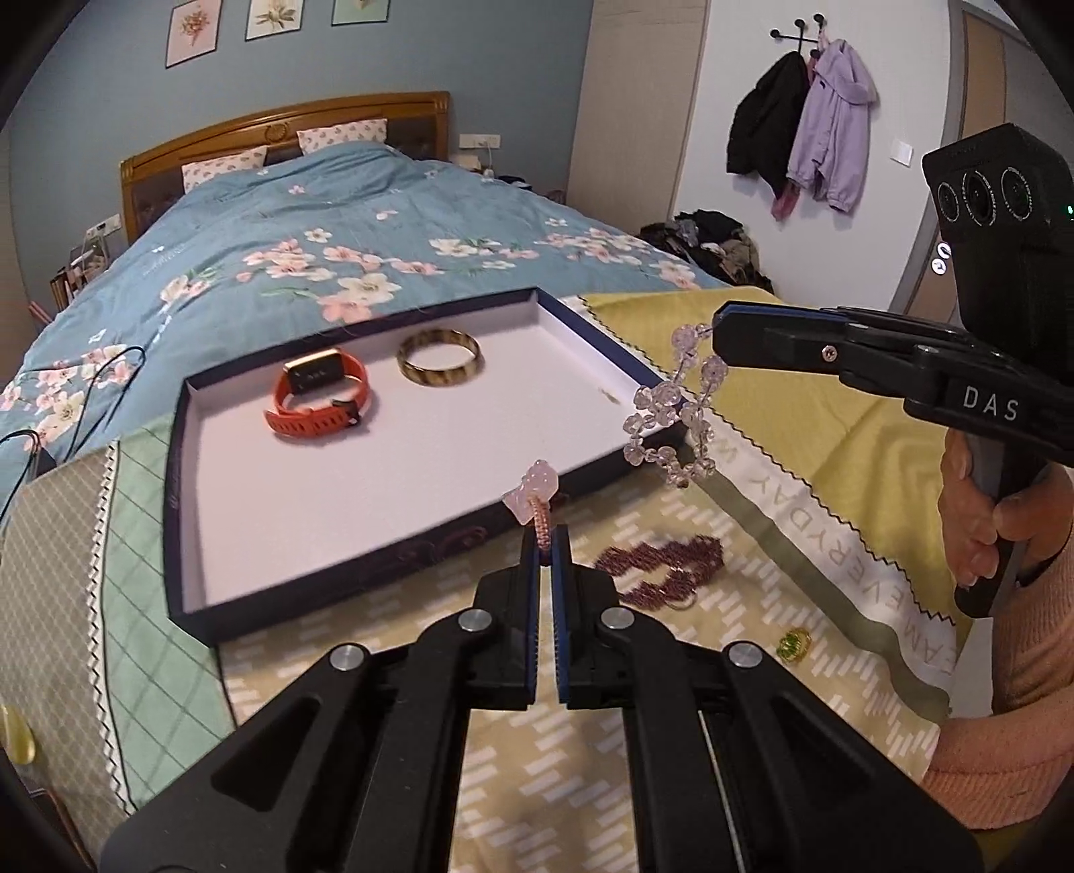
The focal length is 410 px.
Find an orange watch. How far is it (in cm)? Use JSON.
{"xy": [307, 374], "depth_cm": 24.6}
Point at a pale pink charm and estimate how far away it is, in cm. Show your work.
Location: (538, 486)
Opposite edges: (512, 512), (554, 470)
Size in pixels = √((554 - 512)² + (512 - 470)²) = 59 px
True size ≈ 2.0 cm
Distance = focal length × true size / size in pixels = 410 × 2.0 / 59 = 13.9 cm
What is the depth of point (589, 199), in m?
2.298
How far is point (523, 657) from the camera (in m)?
0.072
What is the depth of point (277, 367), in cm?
25.0
